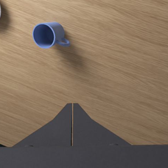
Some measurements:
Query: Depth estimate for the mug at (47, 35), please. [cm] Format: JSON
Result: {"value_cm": 44.8}
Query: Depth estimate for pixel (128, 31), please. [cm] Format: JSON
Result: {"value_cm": 41.7}
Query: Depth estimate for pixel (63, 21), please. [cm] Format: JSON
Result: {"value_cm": 42.6}
